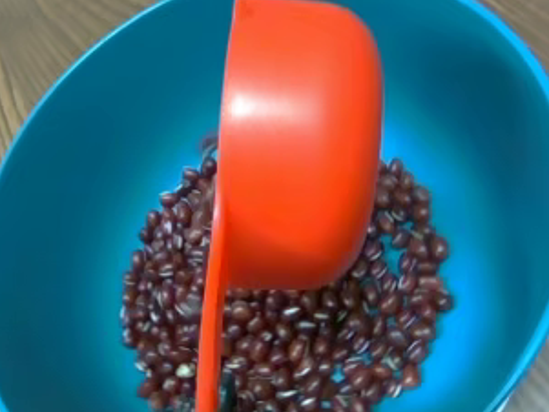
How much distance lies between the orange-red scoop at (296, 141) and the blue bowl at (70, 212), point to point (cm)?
The distance is about 12.8 cm.
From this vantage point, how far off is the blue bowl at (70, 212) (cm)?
Close to 21.1 cm.
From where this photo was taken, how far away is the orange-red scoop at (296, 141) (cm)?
I'd say 11.0 cm.
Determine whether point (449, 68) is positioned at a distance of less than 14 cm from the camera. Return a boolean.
false
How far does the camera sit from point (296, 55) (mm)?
About 116 mm.
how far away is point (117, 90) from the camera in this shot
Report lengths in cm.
I'd estimate 21.4 cm.
